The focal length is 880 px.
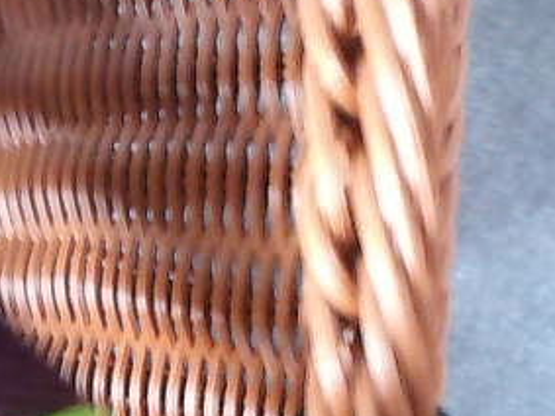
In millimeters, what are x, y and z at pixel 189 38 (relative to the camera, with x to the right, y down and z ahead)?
(-19, -38, 203)

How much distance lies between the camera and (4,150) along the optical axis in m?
0.24

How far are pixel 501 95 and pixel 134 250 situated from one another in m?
0.10

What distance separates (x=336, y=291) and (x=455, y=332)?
13.9cm

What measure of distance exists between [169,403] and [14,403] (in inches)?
1.49

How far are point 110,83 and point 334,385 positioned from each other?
0.464 feet

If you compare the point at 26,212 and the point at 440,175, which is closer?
the point at 440,175

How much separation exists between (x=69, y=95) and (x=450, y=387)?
12.0 centimetres

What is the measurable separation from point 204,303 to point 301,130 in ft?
0.15

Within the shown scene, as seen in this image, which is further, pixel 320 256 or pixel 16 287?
pixel 16 287

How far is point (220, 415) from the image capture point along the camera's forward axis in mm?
183

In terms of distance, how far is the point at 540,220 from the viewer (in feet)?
0.70

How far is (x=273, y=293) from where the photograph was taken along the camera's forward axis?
17.9cm

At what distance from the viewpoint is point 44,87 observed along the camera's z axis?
233 millimetres

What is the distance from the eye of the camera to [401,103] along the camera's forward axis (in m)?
0.09

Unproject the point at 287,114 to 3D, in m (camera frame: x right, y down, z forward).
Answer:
(0.002, -0.019, 0.182)

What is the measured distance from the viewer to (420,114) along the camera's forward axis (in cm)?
9.0

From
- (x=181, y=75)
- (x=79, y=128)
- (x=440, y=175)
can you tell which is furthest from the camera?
(x=79, y=128)

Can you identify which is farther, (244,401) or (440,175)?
(244,401)

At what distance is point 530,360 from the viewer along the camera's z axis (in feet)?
0.70

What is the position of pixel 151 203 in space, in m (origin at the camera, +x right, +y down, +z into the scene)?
(-0.028, -0.001, 0.201)

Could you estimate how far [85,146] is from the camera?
0.22 m

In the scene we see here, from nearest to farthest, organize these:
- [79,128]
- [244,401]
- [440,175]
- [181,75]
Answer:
[440,175]
[244,401]
[181,75]
[79,128]
